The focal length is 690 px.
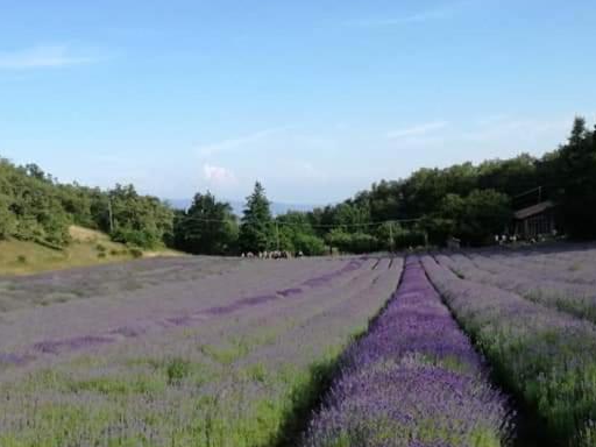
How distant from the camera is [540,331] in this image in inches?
361

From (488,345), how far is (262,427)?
5.04 m

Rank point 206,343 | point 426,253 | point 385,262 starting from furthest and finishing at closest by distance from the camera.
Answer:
1. point 426,253
2. point 385,262
3. point 206,343

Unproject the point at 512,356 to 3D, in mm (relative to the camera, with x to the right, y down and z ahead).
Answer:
(2412, 1536, 8199)

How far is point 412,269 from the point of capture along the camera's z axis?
37024 millimetres

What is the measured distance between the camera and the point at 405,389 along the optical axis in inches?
225

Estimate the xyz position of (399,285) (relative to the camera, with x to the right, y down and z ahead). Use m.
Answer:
(3.46, 2.21, 24.62)

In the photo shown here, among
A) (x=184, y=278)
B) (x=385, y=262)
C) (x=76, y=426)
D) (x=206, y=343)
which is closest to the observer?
(x=76, y=426)

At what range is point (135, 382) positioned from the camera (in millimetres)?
6980

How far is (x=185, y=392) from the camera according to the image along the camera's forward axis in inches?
241

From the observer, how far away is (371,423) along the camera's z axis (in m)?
4.79

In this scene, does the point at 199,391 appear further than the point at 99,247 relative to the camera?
No

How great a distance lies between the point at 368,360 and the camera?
7540mm

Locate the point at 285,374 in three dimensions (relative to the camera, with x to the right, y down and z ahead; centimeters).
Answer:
(-14, 165, 750)

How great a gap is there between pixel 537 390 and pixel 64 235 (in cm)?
6723

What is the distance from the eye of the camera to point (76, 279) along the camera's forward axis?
3539 centimetres

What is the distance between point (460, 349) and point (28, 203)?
68571mm

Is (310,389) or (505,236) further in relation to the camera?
(505,236)

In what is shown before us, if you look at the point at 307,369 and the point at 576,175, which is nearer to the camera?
the point at 307,369

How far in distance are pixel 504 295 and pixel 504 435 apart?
10556 mm

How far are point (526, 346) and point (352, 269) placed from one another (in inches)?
1294

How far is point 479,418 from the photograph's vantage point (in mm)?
5040

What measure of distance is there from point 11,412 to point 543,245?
57.2 metres
